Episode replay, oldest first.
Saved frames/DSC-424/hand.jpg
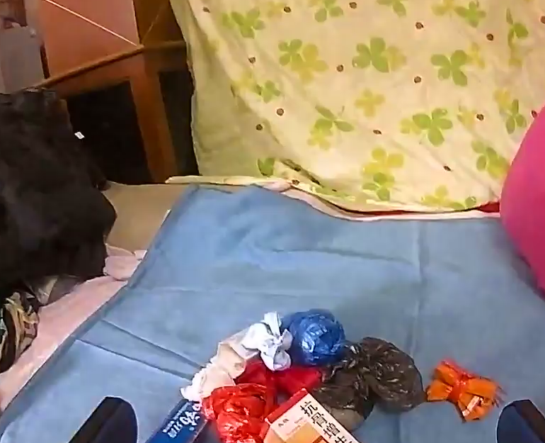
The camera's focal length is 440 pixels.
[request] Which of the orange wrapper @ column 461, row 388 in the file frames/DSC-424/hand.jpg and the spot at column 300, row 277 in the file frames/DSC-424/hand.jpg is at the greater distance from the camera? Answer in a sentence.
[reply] Checking the orange wrapper @ column 461, row 388 in the file frames/DSC-424/hand.jpg against the spot at column 300, row 277 in the file frames/DSC-424/hand.jpg, the farther from the camera turns out to be the spot at column 300, row 277 in the file frames/DSC-424/hand.jpg.
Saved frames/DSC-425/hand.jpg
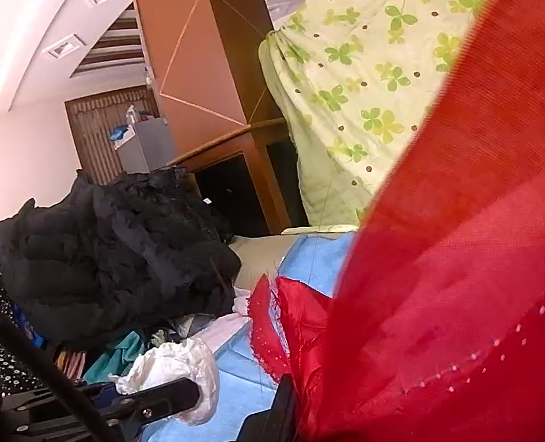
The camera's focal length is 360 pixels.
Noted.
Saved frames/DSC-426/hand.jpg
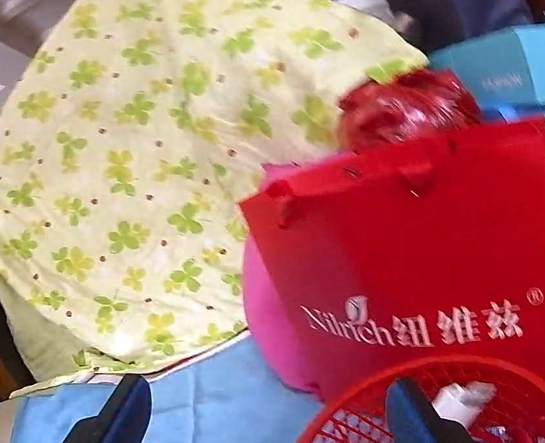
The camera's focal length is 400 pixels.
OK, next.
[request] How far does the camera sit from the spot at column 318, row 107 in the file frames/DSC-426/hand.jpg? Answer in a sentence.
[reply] The spot at column 318, row 107 in the file frames/DSC-426/hand.jpg lies at roughly 0.698 meters from the camera.
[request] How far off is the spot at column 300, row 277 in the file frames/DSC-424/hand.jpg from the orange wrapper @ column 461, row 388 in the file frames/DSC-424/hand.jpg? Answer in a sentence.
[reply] The distance separating the orange wrapper @ column 461, row 388 in the file frames/DSC-424/hand.jpg and the spot at column 300, row 277 in the file frames/DSC-424/hand.jpg is roughly 0.355 meters.
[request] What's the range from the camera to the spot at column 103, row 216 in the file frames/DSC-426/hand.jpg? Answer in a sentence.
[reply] The distance from the camera to the spot at column 103, row 216 in the file frames/DSC-426/hand.jpg is 1.147 meters.
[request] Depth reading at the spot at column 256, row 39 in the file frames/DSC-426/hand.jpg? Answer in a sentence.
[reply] The z-distance from the camera to the spot at column 256, row 39 in the file frames/DSC-426/hand.jpg is 0.800 meters.
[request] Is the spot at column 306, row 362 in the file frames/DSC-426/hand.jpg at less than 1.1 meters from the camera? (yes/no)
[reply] Yes
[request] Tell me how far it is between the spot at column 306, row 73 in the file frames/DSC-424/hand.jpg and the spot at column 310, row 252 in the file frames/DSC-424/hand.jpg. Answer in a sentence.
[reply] The 3D distance between the spot at column 306, row 73 in the file frames/DSC-424/hand.jpg and the spot at column 310, row 252 in the file frames/DSC-424/hand.jpg comes to 0.551 meters.
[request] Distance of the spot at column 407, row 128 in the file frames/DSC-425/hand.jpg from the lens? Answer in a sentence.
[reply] The camera is separated from the spot at column 407, row 128 in the file frames/DSC-425/hand.jpg by 1.018 meters.
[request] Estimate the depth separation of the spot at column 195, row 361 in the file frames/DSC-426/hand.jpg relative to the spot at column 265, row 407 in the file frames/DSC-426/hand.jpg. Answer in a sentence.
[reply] Seen from the camera, the spot at column 195, row 361 in the file frames/DSC-426/hand.jpg lies further off than the spot at column 265, row 407 in the file frames/DSC-426/hand.jpg by about 0.306 meters.
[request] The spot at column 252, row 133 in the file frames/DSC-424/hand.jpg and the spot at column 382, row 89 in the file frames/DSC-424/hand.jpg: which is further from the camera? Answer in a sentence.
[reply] Given the spot at column 252, row 133 in the file frames/DSC-424/hand.jpg and the spot at column 382, row 89 in the file frames/DSC-424/hand.jpg, the farther one from the lens is the spot at column 252, row 133 in the file frames/DSC-424/hand.jpg.
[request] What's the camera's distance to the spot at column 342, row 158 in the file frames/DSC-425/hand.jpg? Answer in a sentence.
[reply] The z-distance from the camera to the spot at column 342, row 158 in the file frames/DSC-425/hand.jpg is 1.060 meters.
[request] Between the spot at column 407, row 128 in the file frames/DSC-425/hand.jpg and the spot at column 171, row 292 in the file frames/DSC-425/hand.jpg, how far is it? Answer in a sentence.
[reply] The estimated distance from the spot at column 407, row 128 in the file frames/DSC-425/hand.jpg to the spot at column 171, row 292 in the file frames/DSC-425/hand.jpg is 0.817 meters.
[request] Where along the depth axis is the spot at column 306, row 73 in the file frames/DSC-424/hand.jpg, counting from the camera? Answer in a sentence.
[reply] In camera coordinates, the spot at column 306, row 73 in the file frames/DSC-424/hand.jpg has a depth of 1.098 meters.
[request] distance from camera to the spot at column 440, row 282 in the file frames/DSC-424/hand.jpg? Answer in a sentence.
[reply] The estimated depth of the spot at column 440, row 282 in the file frames/DSC-424/hand.jpg from the camera is 0.608 meters.
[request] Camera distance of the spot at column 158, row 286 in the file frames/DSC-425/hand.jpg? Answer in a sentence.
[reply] The estimated depth of the spot at column 158, row 286 in the file frames/DSC-425/hand.jpg from the camera is 0.802 meters.
